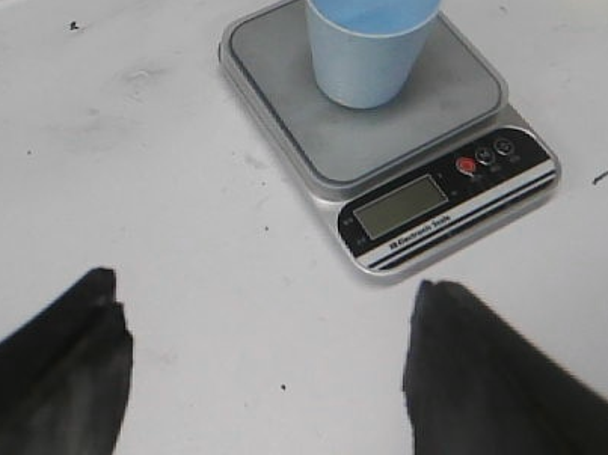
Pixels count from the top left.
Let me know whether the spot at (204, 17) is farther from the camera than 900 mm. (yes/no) No
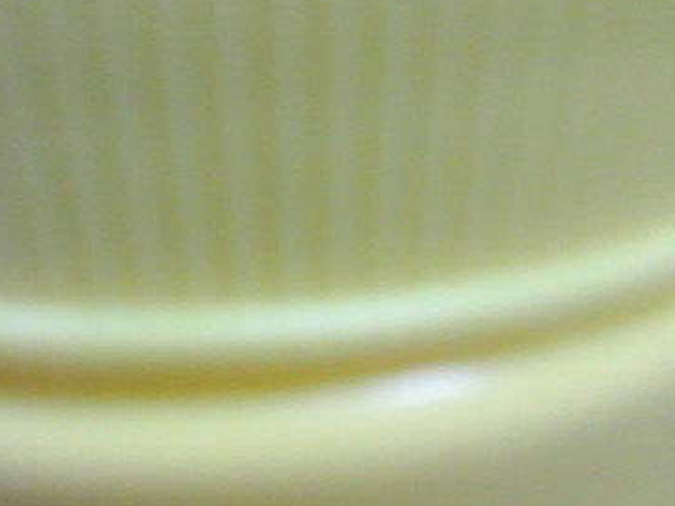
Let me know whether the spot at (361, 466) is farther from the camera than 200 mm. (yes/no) No
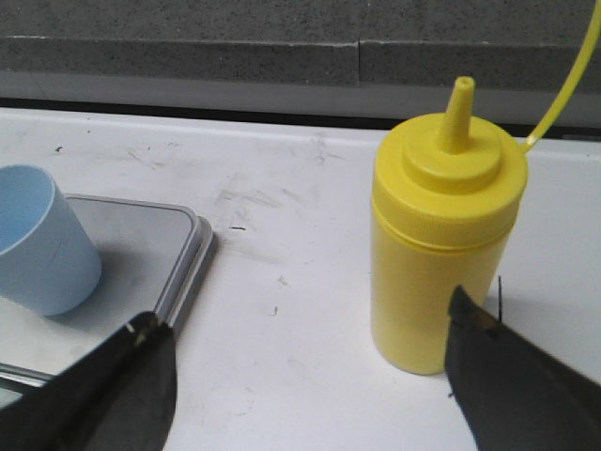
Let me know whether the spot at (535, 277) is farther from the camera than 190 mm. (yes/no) Yes
